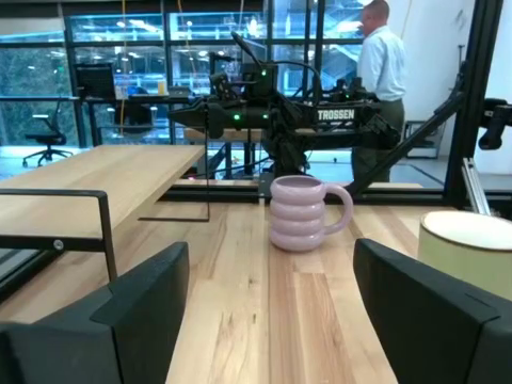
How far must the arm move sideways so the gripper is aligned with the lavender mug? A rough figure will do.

0.09 m to the right.

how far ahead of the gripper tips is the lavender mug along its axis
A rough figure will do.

0.39 m.

